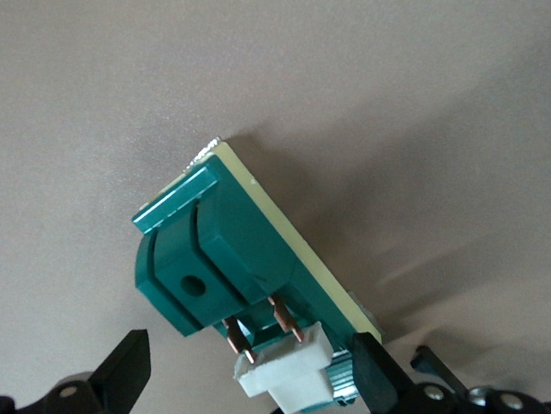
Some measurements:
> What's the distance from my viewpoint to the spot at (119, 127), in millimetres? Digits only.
144
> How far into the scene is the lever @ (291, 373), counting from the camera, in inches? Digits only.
5.1
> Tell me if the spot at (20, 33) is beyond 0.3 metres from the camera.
no
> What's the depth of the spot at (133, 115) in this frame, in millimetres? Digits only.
141
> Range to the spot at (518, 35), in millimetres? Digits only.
109
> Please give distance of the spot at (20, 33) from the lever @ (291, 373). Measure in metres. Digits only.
0.167
